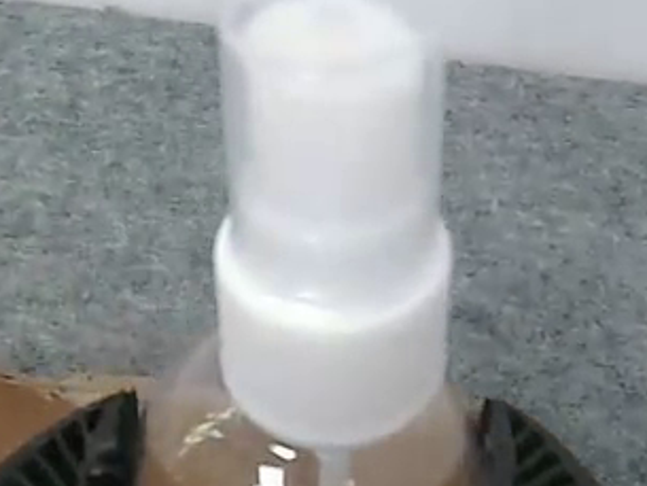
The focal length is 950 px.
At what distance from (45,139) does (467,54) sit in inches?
5.14

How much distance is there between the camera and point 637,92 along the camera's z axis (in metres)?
0.294

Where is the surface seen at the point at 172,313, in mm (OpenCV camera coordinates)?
(-38, 18, 237)

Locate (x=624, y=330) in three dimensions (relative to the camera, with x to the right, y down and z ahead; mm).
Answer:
(74, 21, 243)

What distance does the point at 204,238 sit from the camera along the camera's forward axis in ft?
0.822

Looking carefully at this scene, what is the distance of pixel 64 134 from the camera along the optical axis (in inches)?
10.71

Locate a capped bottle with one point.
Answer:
[329, 209]

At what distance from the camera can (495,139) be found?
0.276 m

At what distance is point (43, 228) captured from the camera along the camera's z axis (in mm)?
252

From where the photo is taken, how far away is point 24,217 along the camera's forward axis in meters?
0.253

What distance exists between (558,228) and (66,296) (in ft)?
0.429

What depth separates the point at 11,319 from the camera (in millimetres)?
233

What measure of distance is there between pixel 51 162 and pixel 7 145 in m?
0.015

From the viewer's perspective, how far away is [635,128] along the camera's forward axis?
28.4 cm

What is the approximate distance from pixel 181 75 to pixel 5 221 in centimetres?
7.1
